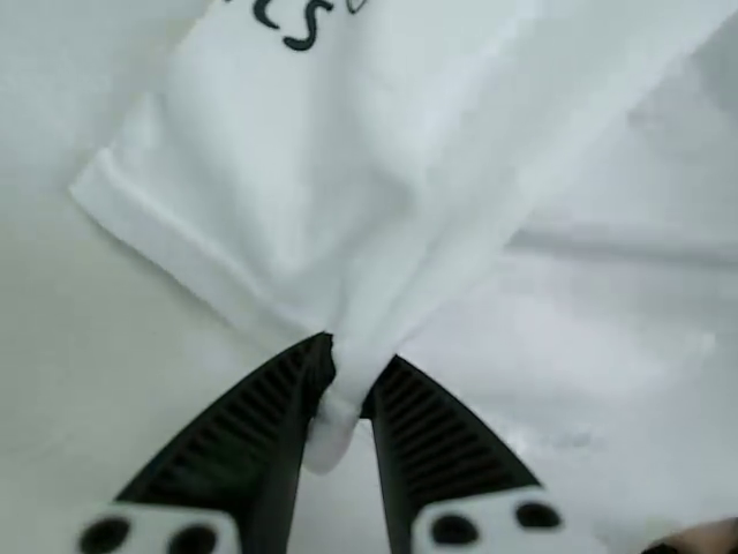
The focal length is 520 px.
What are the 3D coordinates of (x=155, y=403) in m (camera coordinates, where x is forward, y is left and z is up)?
(0.190, 0.078, -0.046)

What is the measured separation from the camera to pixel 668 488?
0.215 metres

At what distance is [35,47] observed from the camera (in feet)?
0.458

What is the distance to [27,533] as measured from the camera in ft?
0.720

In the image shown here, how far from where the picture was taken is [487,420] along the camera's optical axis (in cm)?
19.6

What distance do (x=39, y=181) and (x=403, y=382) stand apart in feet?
0.404

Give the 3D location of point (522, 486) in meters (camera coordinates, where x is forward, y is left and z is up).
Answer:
(0.083, -0.024, -0.033)

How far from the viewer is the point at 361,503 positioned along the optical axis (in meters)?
0.215

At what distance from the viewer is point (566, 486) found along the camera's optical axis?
21.3 cm

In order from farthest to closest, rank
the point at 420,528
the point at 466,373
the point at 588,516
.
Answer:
the point at 588,516 > the point at 466,373 > the point at 420,528

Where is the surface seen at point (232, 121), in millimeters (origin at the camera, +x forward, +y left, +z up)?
(141, 37, 42)

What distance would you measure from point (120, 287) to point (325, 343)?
0.083m

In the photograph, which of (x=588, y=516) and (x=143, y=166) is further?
(x=588, y=516)

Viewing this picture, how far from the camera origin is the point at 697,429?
0.200 metres

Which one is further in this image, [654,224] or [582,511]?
[582,511]

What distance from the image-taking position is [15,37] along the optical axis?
0.454 ft

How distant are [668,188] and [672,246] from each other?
0.78 inches

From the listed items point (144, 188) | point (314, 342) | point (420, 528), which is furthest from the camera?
point (144, 188)

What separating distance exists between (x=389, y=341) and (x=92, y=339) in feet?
0.364

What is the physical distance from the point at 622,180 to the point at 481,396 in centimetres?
8.8

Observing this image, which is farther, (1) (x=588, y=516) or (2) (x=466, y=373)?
(1) (x=588, y=516)

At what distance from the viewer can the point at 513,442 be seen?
0.661 feet

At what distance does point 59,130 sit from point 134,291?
0.172 feet
